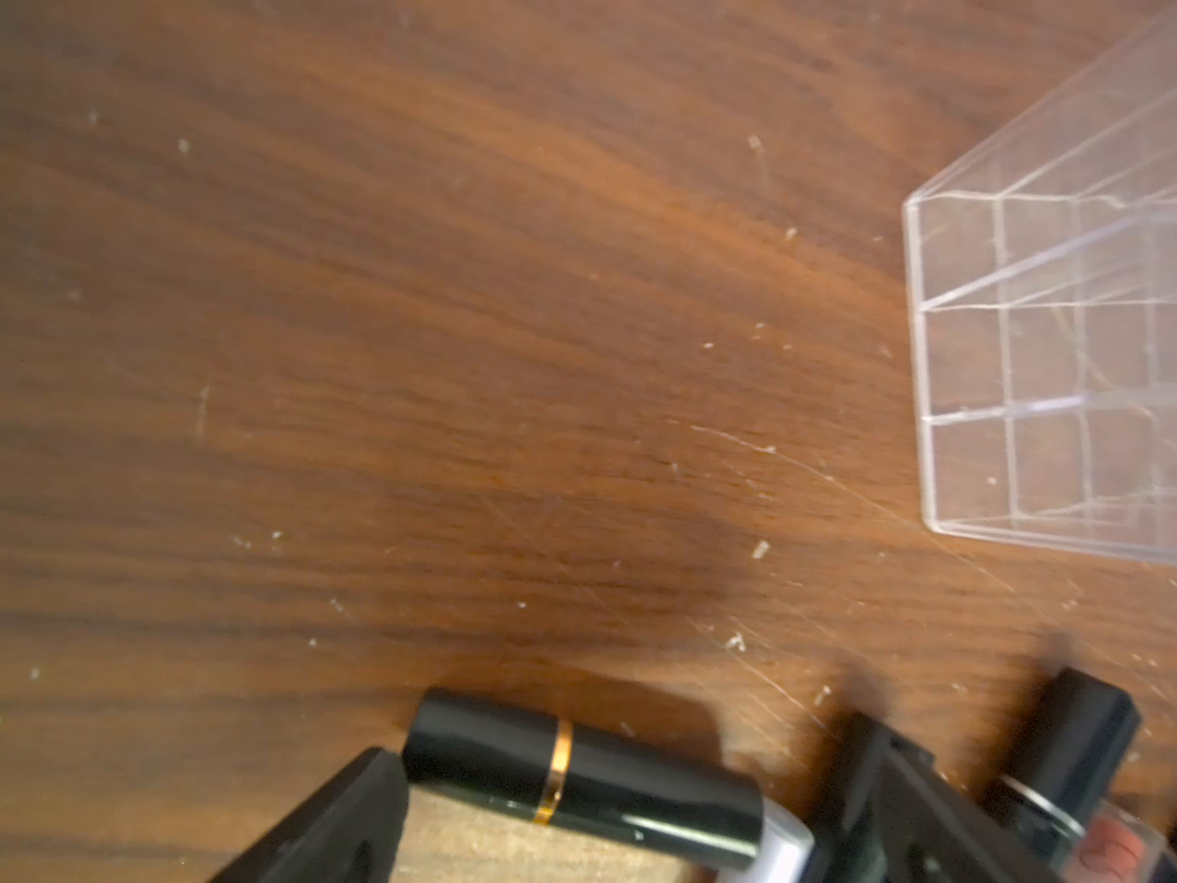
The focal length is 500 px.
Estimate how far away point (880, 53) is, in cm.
14.0
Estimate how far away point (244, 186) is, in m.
0.105
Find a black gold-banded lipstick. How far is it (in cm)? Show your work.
Pixel: (507, 759)
Endpoints: (408, 735), (762, 823)
Size in pixels = sqrt((762 - 408)^2 + (823 - 735)^2) = 365 px
Real size ≈ 8.1 cm
Distance = focal length * real size / size in pixels = 500 * 8.1 / 365 = 11.1 cm
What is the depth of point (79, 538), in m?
0.099
